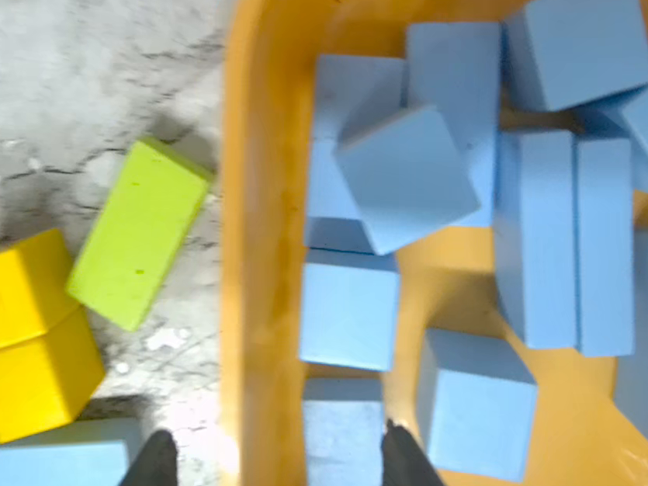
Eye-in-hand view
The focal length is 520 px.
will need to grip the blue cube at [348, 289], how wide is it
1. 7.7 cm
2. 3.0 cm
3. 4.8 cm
2.
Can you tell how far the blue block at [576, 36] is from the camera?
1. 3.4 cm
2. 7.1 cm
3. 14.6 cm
3.
